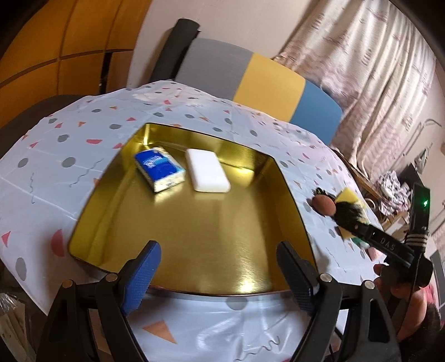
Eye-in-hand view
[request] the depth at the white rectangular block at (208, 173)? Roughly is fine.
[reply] It's roughly 278 mm from the lens.
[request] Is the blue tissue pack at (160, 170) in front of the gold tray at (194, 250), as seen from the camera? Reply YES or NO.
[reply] NO
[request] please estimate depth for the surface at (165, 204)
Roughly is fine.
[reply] 237 mm from the camera.
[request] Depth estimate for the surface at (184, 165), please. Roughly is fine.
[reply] The surface at (184, 165) sits about 310 mm away.
